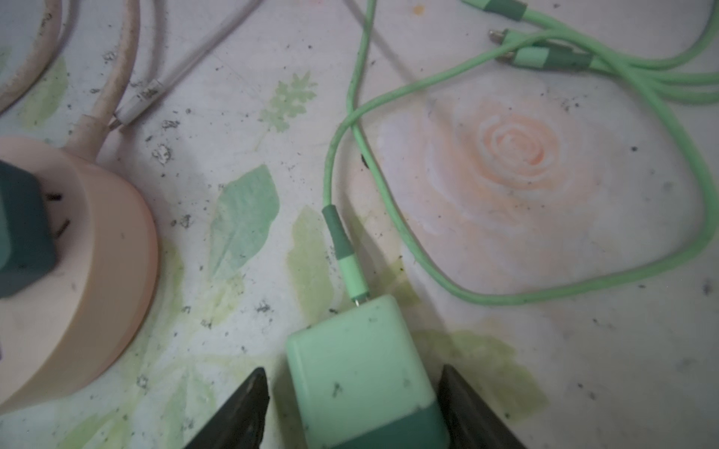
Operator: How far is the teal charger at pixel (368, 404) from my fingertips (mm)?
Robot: 19mm
